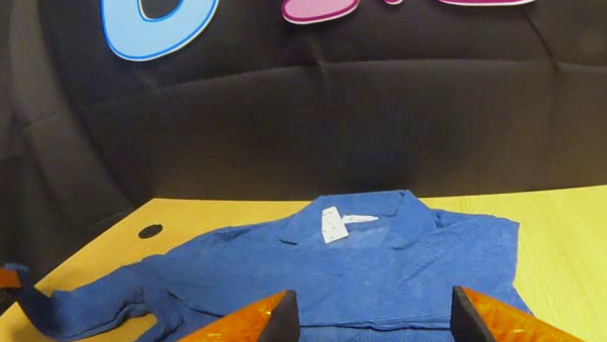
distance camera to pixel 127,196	0.796 m
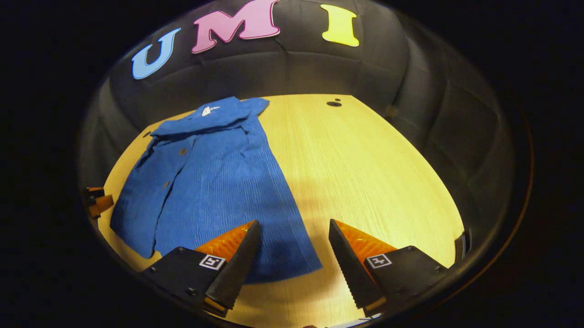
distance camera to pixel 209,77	0.428 m
